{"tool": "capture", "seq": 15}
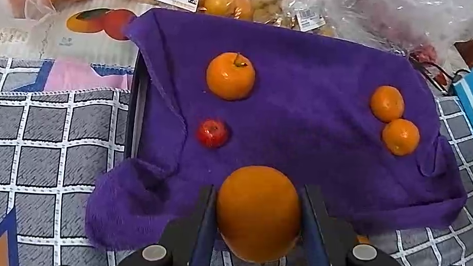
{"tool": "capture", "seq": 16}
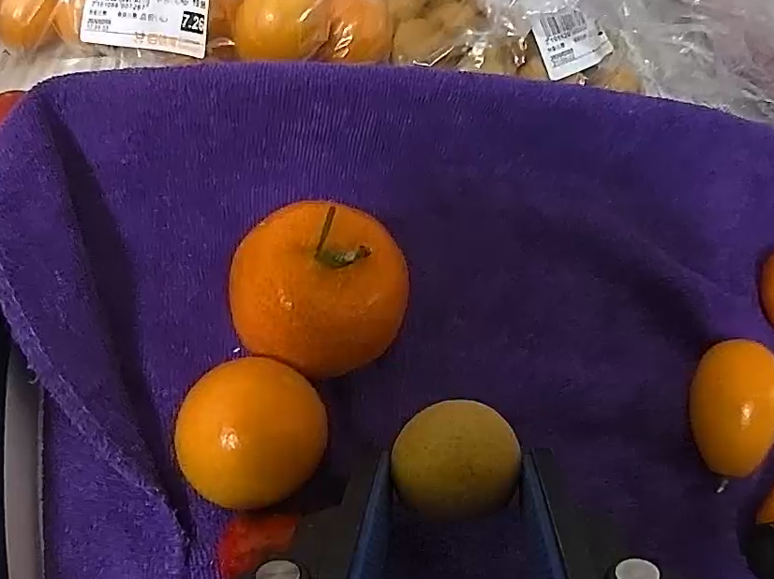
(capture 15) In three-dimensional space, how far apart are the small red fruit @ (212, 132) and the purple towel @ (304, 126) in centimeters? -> Straight line: 9.8 centimeters.
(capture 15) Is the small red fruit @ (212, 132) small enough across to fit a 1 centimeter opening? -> no
